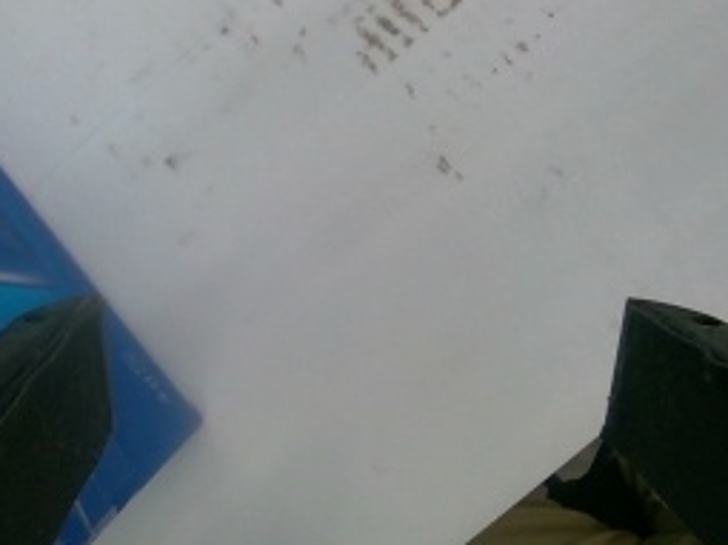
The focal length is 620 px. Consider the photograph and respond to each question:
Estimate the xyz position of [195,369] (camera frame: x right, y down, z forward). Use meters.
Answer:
(-0.091, 0.052, 0.326)

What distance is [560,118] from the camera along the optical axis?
13.46 inches

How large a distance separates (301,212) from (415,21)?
118 mm

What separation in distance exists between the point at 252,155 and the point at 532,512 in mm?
362

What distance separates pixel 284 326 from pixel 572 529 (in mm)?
324

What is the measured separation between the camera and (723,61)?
13.74 inches

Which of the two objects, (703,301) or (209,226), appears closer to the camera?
(209,226)

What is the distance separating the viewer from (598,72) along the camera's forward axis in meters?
0.344

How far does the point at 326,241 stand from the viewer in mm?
332

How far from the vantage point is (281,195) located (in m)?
0.330

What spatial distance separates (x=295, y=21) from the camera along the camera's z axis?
0.331 m

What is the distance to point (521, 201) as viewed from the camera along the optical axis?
340 mm

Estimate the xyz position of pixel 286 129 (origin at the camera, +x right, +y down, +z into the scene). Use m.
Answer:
(-0.042, -0.076, 0.330)

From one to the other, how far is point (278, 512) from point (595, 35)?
30.5cm

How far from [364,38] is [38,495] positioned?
1.003 ft

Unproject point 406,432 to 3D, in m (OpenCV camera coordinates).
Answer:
(0.022, 0.086, 0.335)

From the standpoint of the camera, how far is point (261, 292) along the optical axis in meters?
0.329

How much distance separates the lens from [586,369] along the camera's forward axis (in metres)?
0.342

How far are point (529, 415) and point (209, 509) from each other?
0.179 metres

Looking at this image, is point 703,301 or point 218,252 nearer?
point 218,252
